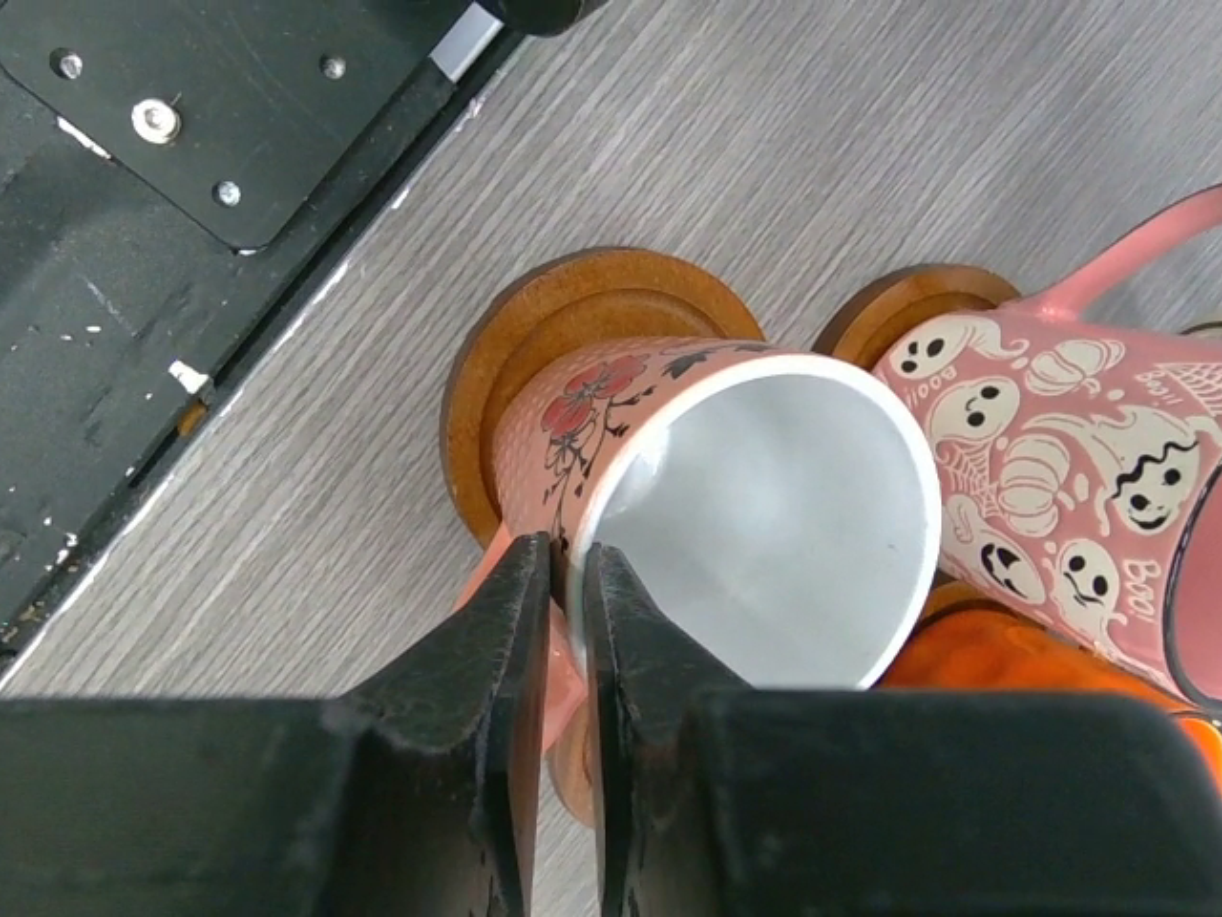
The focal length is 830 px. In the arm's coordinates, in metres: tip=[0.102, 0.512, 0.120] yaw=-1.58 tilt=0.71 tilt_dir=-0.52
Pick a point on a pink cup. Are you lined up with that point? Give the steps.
Pink cup: at (1156, 459)
Spot straight below the gripper: (439, 436)
Error right in the image ≈ 0.137 m
Error up in the image ≈ 0.008 m, after correcting for the viewing angle (in raw pixels, the point is below the landing spot)
Image right, in the arm's axes = (cos(yaw), sin(yaw)) = (cos(-1.58), sin(-1.58)) = (-0.009, -1.000)
Image up, in the arm's axes = (-sin(yaw), cos(yaw)) = (1.000, -0.009)
Move = error right · image right + error up · image up = 0.137 · (-0.009, -1.000) + 0.008 · (1.000, -0.009) = (0.007, -0.137) m
New position = tip + move = (0.102, 0.512) + (0.007, -0.137) = (0.109, 0.375) m
Distance to move = √(0.007² + (-0.137)²) = 0.137 m
Lined up (within 0.02 m)? 0.137 ≥ 0.02, so no
